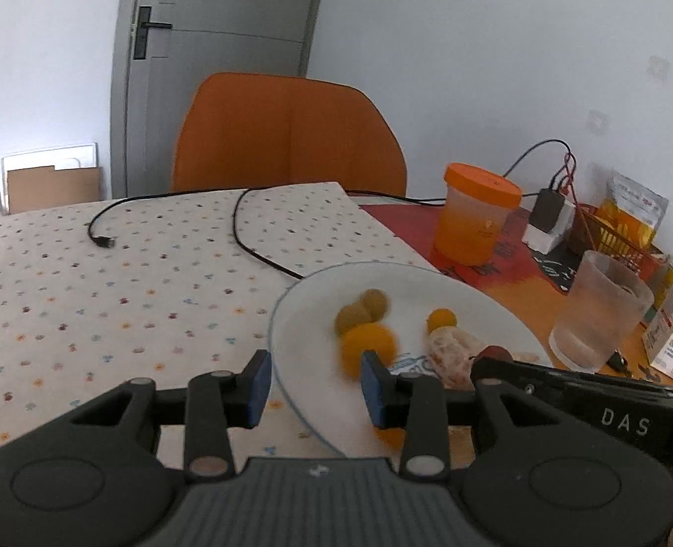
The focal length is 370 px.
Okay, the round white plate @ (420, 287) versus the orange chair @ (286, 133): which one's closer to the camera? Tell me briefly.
The round white plate, I think.
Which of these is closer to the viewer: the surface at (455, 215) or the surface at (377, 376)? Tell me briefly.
Going with the surface at (377, 376).
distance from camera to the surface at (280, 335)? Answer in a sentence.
The surface at (280, 335) sits about 0.219 meters away.
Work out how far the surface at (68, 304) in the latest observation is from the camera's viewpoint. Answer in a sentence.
It's about 0.237 meters away.
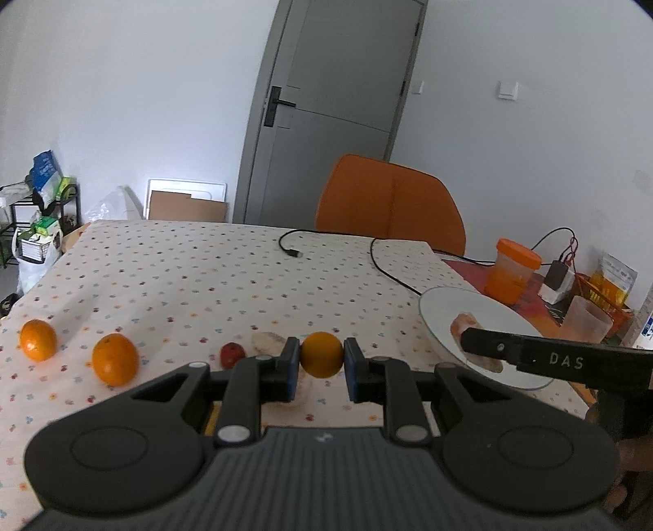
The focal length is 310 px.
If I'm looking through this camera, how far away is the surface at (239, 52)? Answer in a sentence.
I'd say 1.266 meters.
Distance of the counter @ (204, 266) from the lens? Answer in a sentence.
The counter @ (204, 266) sits about 0.393 meters away.
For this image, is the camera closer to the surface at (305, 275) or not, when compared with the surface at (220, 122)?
yep
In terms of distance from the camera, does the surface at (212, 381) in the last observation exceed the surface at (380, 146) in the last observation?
nope
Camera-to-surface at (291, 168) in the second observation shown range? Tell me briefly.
Roughly 1.658 meters from the viewpoint.
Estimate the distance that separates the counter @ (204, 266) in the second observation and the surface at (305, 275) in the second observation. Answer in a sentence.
My estimate is 0.143 meters.
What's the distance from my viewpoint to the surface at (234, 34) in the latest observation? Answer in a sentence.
It's about 1.204 meters away.
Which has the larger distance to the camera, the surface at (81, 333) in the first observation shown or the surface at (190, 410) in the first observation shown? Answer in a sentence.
The more distant is the surface at (81, 333) in the first observation shown.
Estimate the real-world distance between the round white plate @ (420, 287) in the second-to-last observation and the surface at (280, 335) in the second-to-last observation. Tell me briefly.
About 0.143 meters.
